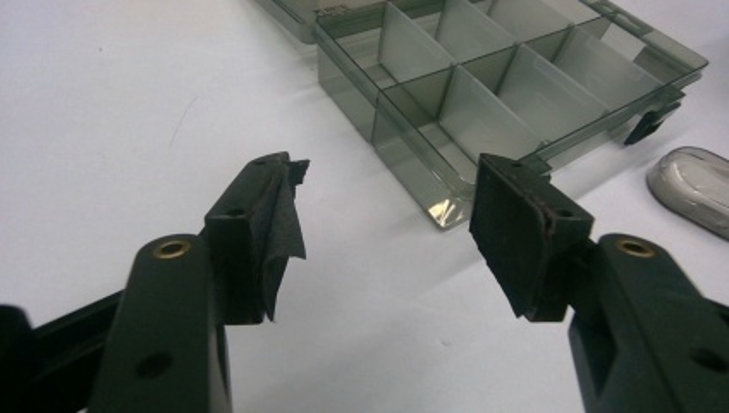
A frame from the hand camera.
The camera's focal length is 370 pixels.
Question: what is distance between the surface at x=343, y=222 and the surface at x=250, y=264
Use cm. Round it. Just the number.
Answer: 10

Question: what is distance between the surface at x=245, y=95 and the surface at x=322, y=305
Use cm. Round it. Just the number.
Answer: 14

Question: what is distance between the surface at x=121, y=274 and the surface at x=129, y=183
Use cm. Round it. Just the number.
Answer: 5

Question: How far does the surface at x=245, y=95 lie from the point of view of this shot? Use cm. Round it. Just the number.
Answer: 22

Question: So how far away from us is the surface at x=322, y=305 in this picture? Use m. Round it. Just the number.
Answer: 0.16

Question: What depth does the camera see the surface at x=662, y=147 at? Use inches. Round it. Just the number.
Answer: 9

